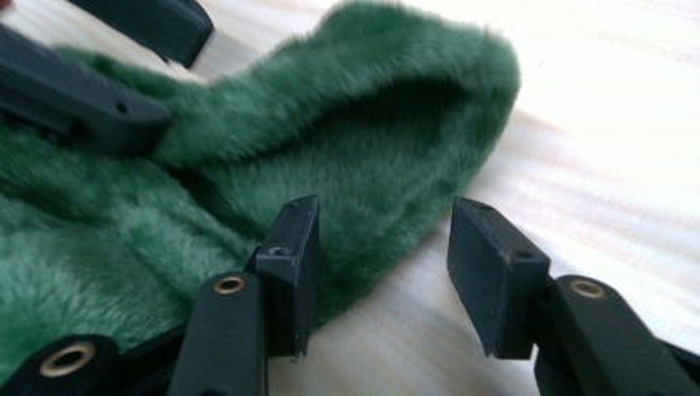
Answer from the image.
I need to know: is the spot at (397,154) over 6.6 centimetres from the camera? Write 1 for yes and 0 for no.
1
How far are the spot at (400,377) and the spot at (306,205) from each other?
about 5.7 centimetres
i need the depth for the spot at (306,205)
about 8.6 centimetres
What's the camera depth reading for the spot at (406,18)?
about 9.1 centimetres
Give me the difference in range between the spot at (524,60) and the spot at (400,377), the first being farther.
about 4.3 centimetres
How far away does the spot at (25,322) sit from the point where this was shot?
about 8.2 centimetres
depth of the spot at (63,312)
about 8.1 centimetres
